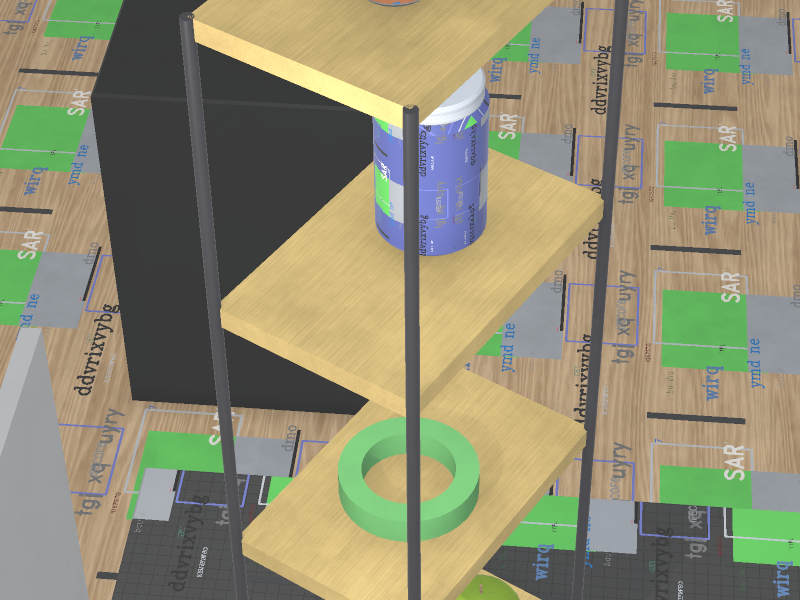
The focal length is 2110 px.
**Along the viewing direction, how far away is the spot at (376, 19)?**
It's 1.32 m away.

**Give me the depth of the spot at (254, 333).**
The spot at (254, 333) sits about 1.49 m away.

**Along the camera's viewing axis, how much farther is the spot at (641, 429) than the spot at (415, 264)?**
1.96 m, approximately.

